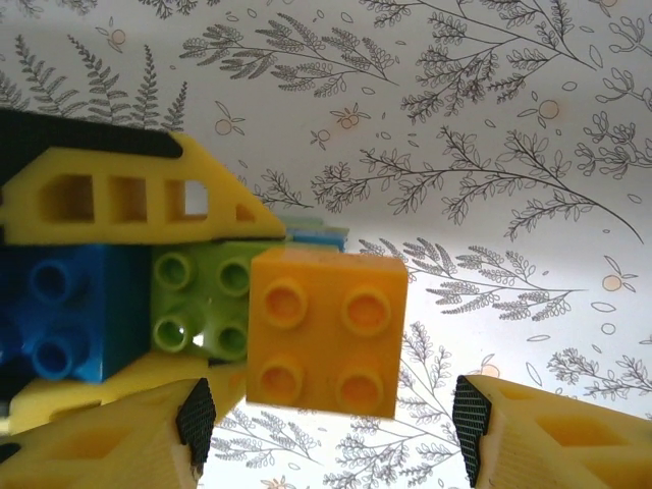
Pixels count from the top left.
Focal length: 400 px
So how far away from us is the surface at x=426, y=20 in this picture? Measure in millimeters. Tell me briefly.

Roughly 190 millimeters from the viewpoint.

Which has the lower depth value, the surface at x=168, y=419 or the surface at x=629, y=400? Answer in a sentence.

It looks like the surface at x=168, y=419 is nearer.

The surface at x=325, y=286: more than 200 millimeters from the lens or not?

nope

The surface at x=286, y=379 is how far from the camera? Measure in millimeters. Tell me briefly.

About 81 millimeters.

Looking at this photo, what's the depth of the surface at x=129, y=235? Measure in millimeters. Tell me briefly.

About 88 millimeters from the camera.

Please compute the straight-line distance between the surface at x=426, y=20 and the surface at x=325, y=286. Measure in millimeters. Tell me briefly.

approx 168 millimeters

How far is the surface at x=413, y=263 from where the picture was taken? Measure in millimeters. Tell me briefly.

Maybe 201 millimeters.

